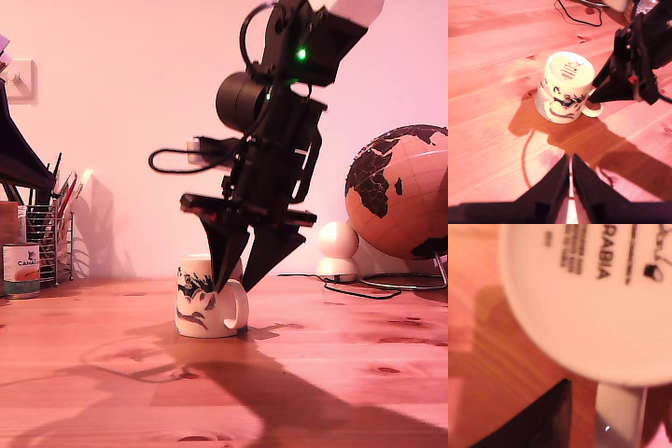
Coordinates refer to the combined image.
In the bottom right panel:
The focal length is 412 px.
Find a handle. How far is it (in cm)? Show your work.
Position in the image: (617, 431)
Edges: (595, 424), (642, 428)
Apparent span = √((642 − 595)² + (428 − 424)²) = 47 px
Real span ≈ 1.5 cm
Depth = focal length × real span ÷ apparent span = 412 × 1.5 ÷ 47 = 13.1 cm
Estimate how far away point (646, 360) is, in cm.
10.2
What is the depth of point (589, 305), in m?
0.10
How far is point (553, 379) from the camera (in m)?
0.19
